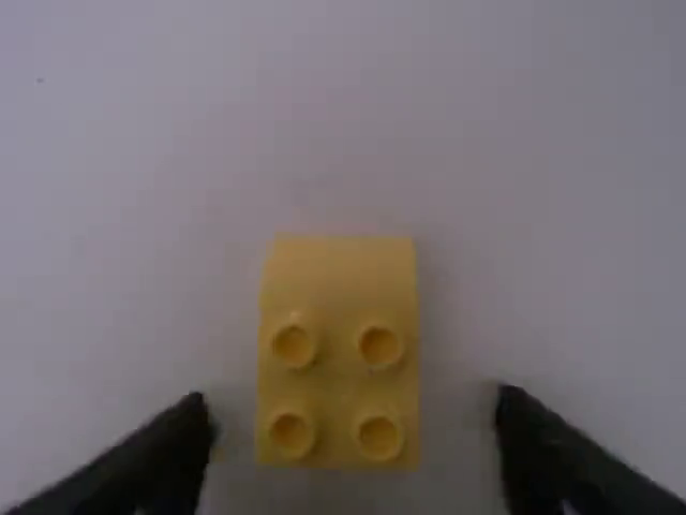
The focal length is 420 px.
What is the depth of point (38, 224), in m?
0.103
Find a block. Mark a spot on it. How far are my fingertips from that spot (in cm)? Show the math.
Where the fingertips would meet: pixel (354, 413), depth ≈ 9.5 cm
Block: pixel (339, 329), depth ≈ 8.1 cm
Ahead = object depth − fingertip depth = 8.1 − 9.5 = -1.4 cm
Right of the fingertips ≈ -0.3 cm
Down from the fingertips ≈ -2.1 cm
Total distance = √(ahead² + right² + down²) = √((-1.4)² + (-0.3)² + (-2.1)²) = 2.5 cm
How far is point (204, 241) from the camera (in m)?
0.102
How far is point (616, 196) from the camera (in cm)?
10.2
